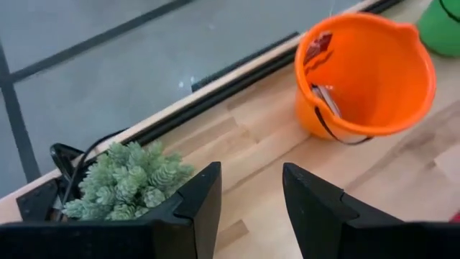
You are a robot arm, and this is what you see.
Q: If the fuzzy plant and the orange pail were slid sideways until both sat on one line of sight from the camera, which would block the view of the other, the orange pail or the fuzzy plant?
A: The fuzzy plant
Q: If a tool sweeps the orange pail rightward in the camera image, does the orange pail get closer to the fuzzy plant?
A: No
Q: If fog creeps into the image from the bottom edge, which of the orange pail or the fuzzy plant is swallowed first?
A: The fuzzy plant
Q: If depth is the z coordinate along the optical axis, pointing away from the lens, is the depth of the orange pail higher than that of the fuzzy plant?
A: Yes
Q: Mirror the photo across its vertical centre line. From the orange pail, which way is the fuzzy plant now, right or left?
A: Right
